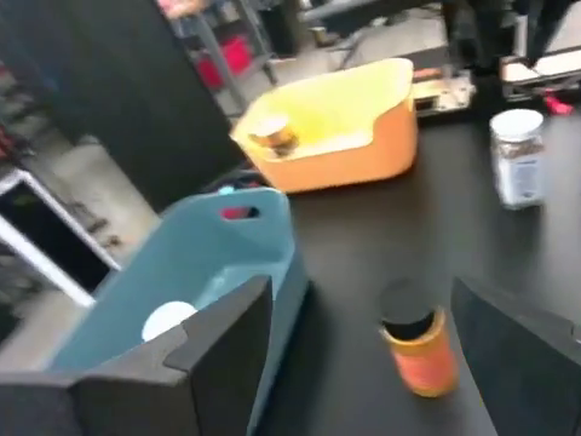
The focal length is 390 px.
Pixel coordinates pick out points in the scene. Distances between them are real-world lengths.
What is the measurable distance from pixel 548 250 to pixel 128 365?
437mm

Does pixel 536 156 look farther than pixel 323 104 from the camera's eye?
No

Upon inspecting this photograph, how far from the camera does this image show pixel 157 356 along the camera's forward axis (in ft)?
0.209

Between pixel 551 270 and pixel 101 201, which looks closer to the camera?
pixel 551 270

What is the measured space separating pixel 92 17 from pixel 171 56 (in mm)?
328

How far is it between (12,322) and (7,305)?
0.107m

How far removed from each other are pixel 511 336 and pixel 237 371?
0.179 feet

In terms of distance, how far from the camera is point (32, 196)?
1224 mm

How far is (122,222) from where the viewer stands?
3.020 metres

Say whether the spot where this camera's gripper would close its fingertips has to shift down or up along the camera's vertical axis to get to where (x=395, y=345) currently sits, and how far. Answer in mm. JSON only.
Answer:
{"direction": "down", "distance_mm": 78}

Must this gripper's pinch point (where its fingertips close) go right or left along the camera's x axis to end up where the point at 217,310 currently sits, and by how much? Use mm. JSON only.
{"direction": "left", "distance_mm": 35}

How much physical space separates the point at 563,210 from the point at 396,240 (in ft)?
0.633

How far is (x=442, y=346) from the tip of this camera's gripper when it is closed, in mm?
221

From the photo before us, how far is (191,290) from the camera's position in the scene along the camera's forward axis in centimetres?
53.4

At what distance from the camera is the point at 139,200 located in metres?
3.219

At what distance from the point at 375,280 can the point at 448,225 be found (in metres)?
0.116

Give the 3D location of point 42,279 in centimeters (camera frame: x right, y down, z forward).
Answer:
(-167.3, 41.7, 280.9)

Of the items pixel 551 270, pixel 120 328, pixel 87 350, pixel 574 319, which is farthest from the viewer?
pixel 120 328

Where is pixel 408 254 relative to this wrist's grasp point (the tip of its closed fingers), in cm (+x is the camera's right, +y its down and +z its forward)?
(12.2, 2.4, 35.3)

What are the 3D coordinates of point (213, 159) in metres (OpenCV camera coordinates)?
(-0.377, -0.292, 2.000)

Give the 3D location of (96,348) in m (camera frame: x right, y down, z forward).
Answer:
(-0.199, 0.134, 0.420)

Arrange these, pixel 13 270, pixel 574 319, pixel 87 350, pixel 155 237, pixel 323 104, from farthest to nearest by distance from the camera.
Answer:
pixel 13 270 → pixel 323 104 → pixel 155 237 → pixel 87 350 → pixel 574 319

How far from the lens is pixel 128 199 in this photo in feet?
10.927

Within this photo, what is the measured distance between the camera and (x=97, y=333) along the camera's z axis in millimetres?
423

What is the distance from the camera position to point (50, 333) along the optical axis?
2267mm

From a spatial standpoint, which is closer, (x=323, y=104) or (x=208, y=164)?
(x=323, y=104)

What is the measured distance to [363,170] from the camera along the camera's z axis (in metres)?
0.577
